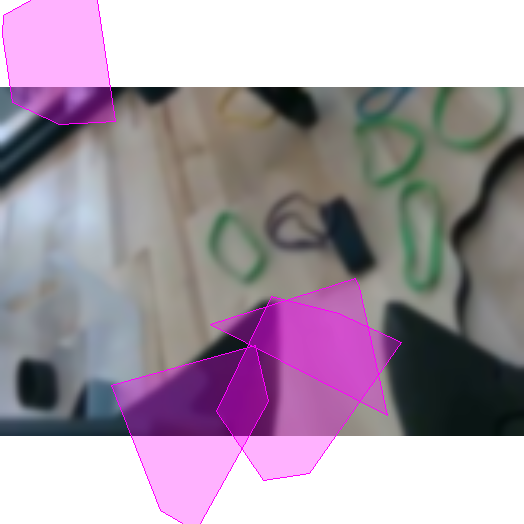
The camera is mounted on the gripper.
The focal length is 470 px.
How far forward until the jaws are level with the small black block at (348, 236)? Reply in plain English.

Still 19.4 cm.

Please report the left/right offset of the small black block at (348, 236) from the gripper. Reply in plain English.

Roughly 2.7 cm to the right for the small black block at (348, 236).

